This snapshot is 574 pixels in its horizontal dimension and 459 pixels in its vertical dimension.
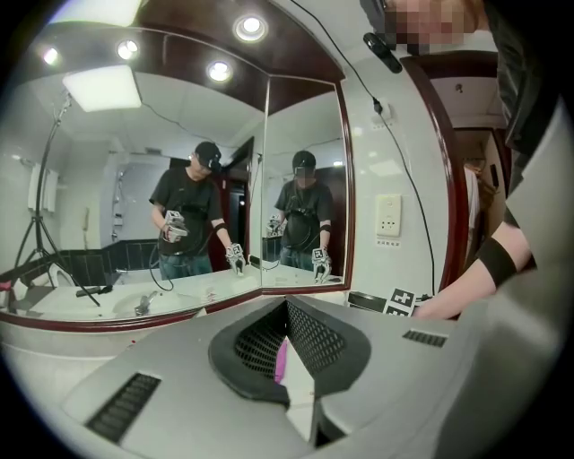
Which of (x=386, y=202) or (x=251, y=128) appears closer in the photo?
(x=386, y=202)

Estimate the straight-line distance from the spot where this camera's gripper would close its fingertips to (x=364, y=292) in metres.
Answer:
0.554

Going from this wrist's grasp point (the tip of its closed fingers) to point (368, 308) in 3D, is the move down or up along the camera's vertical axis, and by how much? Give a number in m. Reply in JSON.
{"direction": "down", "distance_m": 0.297}

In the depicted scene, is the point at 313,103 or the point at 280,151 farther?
the point at 280,151

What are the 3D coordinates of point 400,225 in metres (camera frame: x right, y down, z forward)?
(0.419, -0.004, 0.397)

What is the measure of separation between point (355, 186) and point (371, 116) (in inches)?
12.97

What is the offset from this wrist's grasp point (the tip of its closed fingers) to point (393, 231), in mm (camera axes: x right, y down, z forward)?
(386, -35, 299)

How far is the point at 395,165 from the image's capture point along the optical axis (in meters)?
0.394

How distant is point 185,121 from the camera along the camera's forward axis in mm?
938

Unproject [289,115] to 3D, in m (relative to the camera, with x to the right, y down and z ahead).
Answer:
(0.039, -0.795, 0.800)

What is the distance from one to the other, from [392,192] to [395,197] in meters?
0.024

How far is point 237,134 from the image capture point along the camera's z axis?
4.108 ft

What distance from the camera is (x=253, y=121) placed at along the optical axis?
42.11 inches

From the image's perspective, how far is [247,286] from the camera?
74.8cm

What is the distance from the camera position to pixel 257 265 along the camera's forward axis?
1.062m

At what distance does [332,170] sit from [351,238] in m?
0.381

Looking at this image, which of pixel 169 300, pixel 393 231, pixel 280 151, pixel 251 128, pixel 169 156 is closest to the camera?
pixel 393 231

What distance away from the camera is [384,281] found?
435mm

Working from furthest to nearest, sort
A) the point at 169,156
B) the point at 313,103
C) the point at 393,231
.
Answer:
the point at 169,156 > the point at 313,103 > the point at 393,231

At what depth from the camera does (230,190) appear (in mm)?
1677

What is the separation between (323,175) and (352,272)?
52.7cm

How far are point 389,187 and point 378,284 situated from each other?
380 mm

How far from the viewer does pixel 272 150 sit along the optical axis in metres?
0.943

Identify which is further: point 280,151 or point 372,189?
point 280,151

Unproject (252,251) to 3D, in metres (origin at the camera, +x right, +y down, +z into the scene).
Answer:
(-0.266, 0.211, 1.119)

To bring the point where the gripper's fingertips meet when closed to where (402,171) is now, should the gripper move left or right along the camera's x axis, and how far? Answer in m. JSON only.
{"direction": "right", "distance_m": 0.423}

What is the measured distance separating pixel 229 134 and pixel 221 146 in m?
0.291
